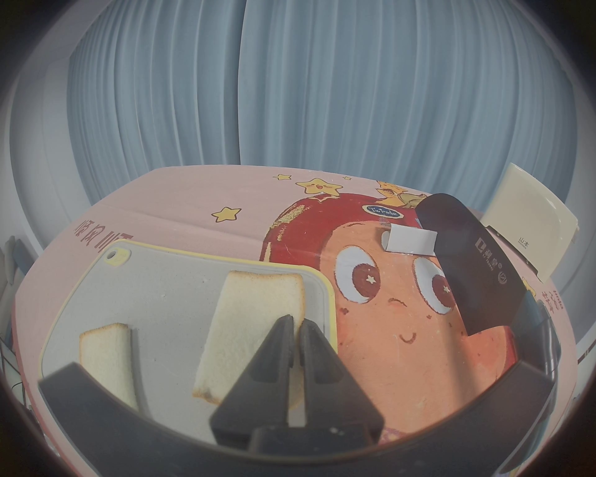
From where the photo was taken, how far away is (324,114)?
635mm

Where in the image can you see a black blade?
(466, 260)

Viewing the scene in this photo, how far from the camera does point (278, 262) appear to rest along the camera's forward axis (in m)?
0.137

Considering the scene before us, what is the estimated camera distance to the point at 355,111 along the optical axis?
61.3 centimetres

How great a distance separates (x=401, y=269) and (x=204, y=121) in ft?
3.524

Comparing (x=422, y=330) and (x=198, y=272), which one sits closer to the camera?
(x=422, y=330)

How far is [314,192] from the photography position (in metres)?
0.259

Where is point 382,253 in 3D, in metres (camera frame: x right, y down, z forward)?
(0.087, 0.015, 0.153)

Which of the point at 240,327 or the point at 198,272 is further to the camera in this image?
the point at 198,272

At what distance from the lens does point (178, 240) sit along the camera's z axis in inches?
5.87

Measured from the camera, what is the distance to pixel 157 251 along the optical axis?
0.132 m

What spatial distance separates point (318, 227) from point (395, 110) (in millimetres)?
834

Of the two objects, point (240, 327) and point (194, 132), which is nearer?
point (240, 327)

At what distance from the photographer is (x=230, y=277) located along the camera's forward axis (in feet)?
0.369

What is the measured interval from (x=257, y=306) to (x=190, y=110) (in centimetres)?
113.6

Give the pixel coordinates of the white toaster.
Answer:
(527,217)

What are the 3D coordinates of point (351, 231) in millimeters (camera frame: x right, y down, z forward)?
(61, -8, 178)

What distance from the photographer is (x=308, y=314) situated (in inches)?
3.88
